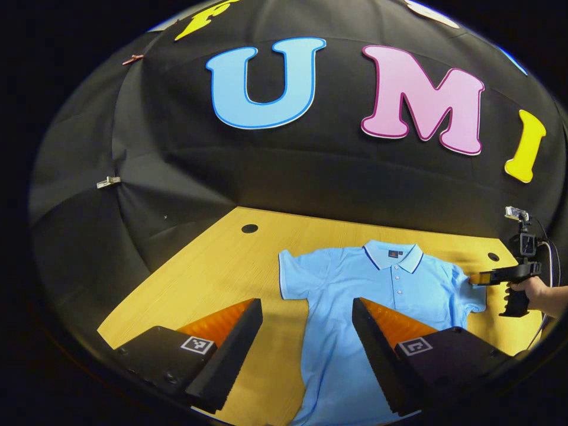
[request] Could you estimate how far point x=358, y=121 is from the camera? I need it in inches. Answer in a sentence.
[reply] Looking through the camera, point x=358, y=121 is about 14.6 in away.
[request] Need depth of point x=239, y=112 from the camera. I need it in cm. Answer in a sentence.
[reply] Point x=239, y=112 sits 42.8 cm from the camera.
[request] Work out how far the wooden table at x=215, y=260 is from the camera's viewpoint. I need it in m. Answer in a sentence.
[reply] In camera coordinates, the wooden table at x=215, y=260 has a depth of 0.450 m.
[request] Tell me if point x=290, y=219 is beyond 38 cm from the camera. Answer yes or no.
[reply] yes
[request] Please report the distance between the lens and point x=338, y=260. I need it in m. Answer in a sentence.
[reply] Along the camera's viewing axis, point x=338, y=260 is 0.459 m out.
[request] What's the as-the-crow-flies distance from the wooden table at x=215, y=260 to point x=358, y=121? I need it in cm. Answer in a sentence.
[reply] distance from the wooden table at x=215, y=260 to point x=358, y=121 is roughly 51.1 cm
